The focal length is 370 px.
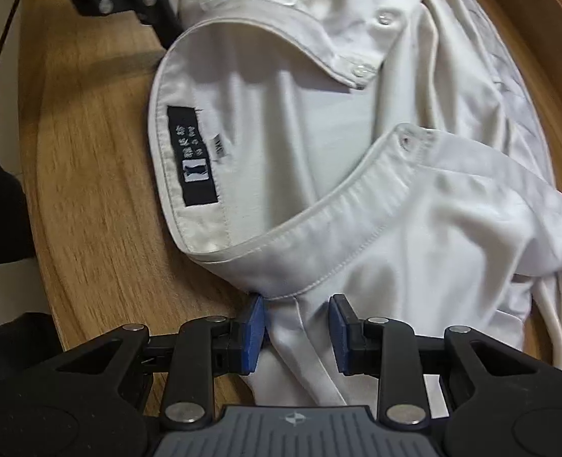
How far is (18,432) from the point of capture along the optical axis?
44 mm

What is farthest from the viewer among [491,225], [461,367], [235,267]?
[491,225]

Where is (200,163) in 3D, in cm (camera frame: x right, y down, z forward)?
(-4.1, -3.3, 18.9)

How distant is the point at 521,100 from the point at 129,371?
1.377 ft

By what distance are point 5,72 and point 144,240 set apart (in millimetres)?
1072

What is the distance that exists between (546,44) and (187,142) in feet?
1.762

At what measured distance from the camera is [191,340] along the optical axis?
8.5cm

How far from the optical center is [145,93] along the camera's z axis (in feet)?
0.685

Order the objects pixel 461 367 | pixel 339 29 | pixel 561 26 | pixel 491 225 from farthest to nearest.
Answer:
pixel 561 26, pixel 339 29, pixel 491 225, pixel 461 367

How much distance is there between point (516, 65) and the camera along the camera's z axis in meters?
0.377

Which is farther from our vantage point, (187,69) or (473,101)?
(473,101)

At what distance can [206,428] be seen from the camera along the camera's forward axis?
55mm

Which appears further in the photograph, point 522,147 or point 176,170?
point 522,147

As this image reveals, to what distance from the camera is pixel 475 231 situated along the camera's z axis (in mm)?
180

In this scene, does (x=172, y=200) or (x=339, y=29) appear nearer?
(x=172, y=200)

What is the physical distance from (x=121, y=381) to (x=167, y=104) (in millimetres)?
173

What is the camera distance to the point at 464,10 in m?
0.338

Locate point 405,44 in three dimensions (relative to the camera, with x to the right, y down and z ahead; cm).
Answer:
(10.2, -15.1, 27.4)

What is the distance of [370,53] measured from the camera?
0.259 m

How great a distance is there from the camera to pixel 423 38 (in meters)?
0.292

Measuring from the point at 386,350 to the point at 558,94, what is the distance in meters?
0.558

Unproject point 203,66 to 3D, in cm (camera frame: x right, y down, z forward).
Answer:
(-4.8, -9.8, 21.3)

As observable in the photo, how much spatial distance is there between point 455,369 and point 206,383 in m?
0.054
